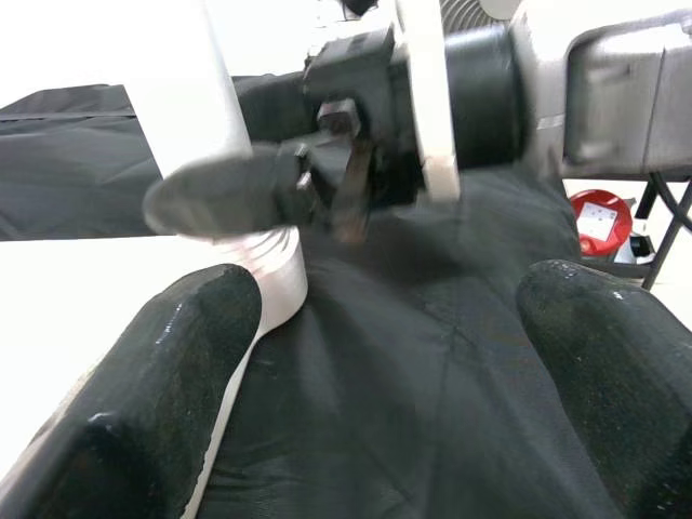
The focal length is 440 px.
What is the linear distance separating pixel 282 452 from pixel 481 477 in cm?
7.7

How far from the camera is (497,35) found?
130 millimetres

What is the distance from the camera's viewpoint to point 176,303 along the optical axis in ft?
0.239

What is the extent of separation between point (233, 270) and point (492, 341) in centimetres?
14.7

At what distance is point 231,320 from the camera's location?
0.276 ft

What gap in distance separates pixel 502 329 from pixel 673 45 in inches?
5.14

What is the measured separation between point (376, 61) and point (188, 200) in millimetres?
76

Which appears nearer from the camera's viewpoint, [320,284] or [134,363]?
[134,363]

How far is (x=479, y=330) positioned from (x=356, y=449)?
80 millimetres

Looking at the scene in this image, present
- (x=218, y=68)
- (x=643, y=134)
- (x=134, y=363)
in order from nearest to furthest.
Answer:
(x=134, y=363) < (x=643, y=134) < (x=218, y=68)

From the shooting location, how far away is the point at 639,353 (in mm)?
65

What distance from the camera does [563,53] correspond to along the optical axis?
4.71 inches

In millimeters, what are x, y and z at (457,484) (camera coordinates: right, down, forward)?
(39, 82, 160)

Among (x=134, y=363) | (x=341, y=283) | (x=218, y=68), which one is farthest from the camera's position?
(x=341, y=283)

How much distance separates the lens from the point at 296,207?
0.139 meters

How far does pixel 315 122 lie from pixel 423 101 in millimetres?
32

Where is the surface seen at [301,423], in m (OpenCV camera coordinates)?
(-0.021, 0.069, 0.187)

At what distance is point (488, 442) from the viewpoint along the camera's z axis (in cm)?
17.0

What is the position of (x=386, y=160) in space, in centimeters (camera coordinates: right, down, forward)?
(1.2, -3.2, 14.6)

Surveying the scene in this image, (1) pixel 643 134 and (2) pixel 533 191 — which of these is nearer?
(1) pixel 643 134

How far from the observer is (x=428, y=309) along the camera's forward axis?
0.740ft

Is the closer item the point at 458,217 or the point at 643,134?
the point at 643,134

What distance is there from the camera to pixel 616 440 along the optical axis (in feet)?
0.222
